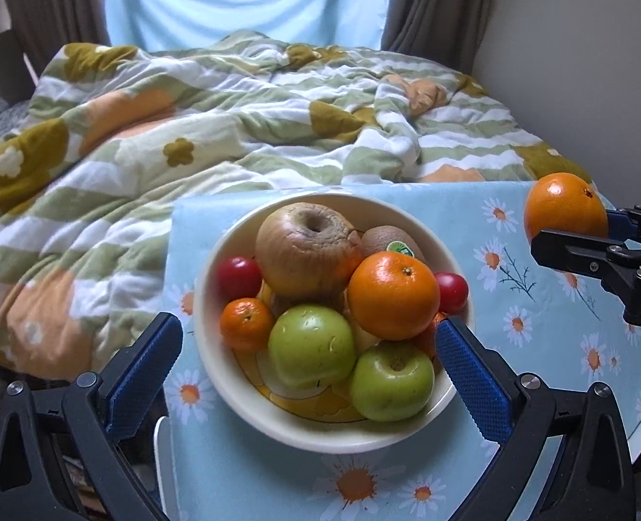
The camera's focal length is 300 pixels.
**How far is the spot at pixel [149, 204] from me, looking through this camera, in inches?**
19.9 inches

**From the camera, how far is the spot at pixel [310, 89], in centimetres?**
77.8 centimetres

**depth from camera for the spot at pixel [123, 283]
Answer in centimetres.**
38.4 centimetres

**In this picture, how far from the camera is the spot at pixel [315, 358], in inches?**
6.2 inches

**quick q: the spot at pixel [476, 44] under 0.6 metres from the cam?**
no

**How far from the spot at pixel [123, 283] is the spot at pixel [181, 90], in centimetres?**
51.8 centimetres

